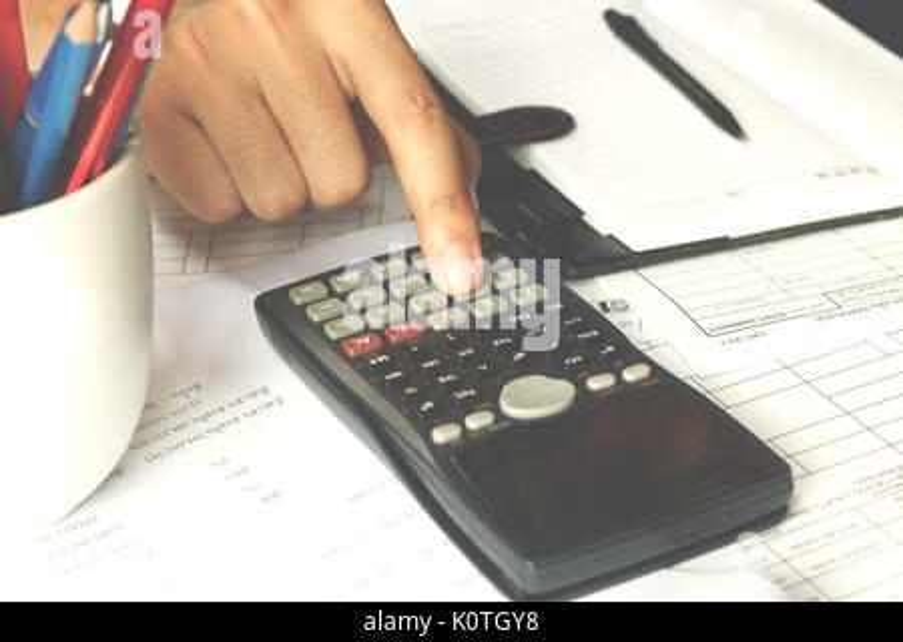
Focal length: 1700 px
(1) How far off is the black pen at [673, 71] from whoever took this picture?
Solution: 61.0 cm.
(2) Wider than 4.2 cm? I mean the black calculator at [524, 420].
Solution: Yes.
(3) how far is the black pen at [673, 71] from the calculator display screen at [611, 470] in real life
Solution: 22.7 cm.
